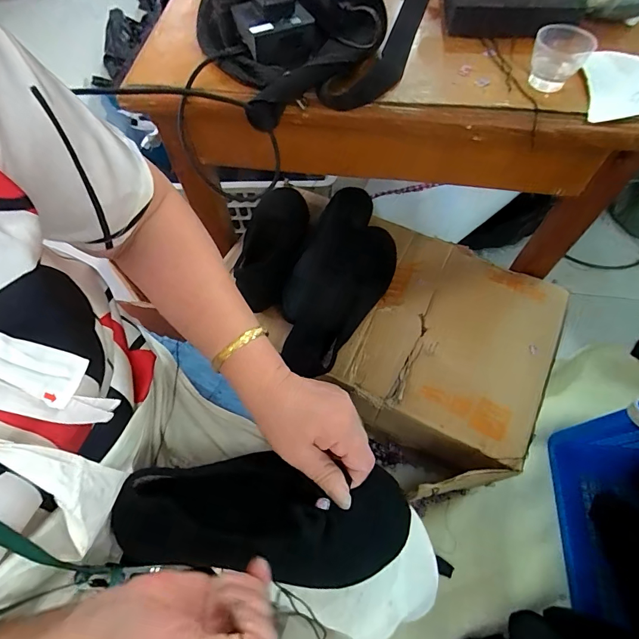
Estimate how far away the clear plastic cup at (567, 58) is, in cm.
41.6
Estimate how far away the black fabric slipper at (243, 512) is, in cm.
32.9
